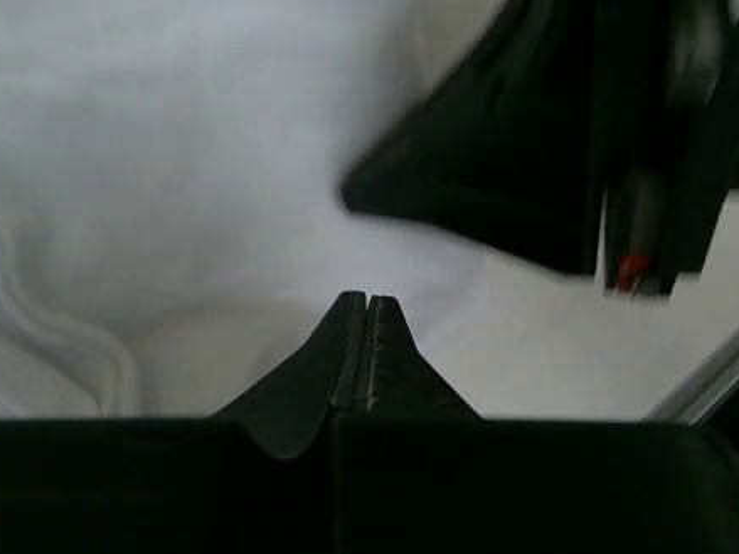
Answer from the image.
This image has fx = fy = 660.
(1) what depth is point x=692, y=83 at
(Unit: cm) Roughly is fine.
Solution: 13
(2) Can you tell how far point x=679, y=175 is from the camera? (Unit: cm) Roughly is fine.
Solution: 15
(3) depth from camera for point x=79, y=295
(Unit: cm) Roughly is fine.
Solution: 20
